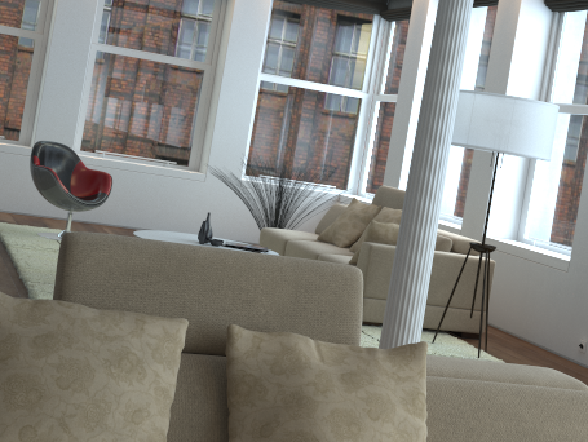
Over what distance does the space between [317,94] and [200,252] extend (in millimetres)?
10094

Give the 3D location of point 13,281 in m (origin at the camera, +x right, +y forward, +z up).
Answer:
(-1.85, 7.65, -0.39)

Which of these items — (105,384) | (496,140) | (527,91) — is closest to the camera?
(105,384)

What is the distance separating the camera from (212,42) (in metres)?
12.4

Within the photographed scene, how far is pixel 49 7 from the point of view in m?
11.8

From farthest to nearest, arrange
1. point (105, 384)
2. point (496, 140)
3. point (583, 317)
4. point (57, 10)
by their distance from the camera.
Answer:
point (57, 10) → point (583, 317) → point (496, 140) → point (105, 384)

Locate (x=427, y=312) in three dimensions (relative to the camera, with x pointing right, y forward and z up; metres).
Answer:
(0.95, 8.21, -0.64)

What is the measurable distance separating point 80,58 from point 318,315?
919 cm

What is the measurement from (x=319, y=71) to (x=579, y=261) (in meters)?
5.38

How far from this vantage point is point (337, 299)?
2975 mm

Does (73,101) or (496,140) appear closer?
(496,140)

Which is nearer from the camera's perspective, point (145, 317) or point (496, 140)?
point (145, 317)

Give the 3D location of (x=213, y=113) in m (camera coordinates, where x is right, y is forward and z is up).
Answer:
(-0.86, 12.27, 1.16)

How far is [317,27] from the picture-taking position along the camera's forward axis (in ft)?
42.0

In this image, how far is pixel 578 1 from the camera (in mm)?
9008

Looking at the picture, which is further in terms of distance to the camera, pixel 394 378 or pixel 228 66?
pixel 228 66

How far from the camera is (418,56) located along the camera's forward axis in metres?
11.2

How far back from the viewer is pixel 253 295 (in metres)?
2.90

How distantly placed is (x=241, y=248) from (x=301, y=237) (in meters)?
1.98

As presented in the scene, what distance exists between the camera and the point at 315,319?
2.95 metres

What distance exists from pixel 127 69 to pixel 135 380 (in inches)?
389

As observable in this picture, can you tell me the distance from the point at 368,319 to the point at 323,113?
5.19m

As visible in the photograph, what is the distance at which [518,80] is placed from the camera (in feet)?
31.1
